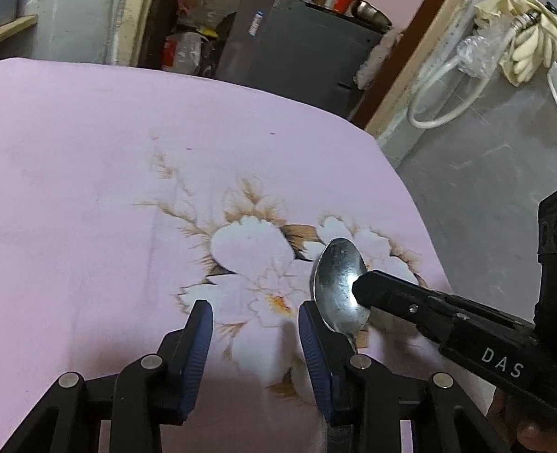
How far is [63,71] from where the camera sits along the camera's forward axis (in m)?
0.181

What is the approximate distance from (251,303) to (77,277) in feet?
0.289

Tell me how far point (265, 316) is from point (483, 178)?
0.692 meters

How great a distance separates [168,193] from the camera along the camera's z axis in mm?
162

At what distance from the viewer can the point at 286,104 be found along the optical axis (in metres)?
0.294

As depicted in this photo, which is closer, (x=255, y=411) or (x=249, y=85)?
(x=255, y=411)

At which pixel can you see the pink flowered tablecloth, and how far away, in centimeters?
(76, 192), 13.2 centimeters

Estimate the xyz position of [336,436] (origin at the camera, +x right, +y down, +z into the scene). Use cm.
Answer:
(3.0, 10.0, 10.7)

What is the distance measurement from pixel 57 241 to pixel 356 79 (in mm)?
1144

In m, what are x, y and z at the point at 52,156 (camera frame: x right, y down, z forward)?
(-0.144, -0.047, 0.136)

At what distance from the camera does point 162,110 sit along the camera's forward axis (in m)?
0.209

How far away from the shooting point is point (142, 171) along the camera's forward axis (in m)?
0.164

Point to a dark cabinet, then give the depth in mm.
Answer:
(297, 49), 866 mm

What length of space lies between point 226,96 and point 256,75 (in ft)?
2.593

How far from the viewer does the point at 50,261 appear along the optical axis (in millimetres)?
103

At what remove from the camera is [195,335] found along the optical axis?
8.8 cm

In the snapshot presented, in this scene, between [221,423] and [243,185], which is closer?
[221,423]

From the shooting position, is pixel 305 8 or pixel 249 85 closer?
pixel 305 8

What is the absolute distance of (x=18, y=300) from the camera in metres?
0.084

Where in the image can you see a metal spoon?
[337,284]
